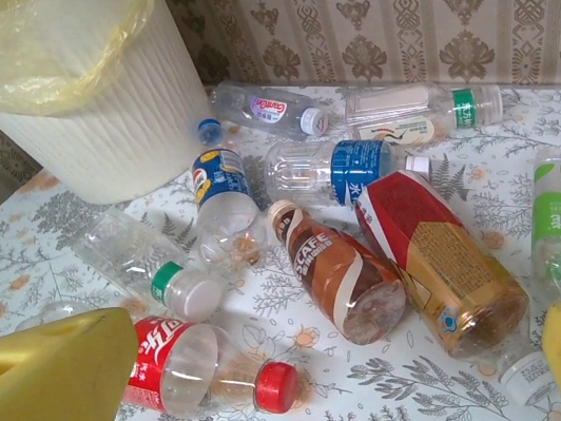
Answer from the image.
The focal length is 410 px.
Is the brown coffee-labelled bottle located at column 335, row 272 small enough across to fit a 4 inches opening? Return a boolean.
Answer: true
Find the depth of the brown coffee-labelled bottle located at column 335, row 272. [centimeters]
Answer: 29.4 centimeters
